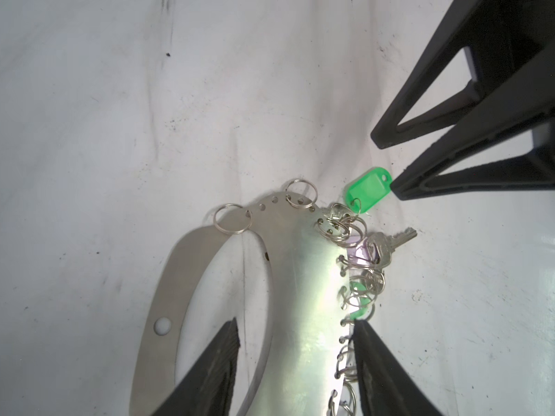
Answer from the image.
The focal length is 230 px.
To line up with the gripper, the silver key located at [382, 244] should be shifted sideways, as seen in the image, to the left.
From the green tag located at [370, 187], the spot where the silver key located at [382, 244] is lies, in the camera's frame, 1 cm right, 4 cm down and 0 cm forward.
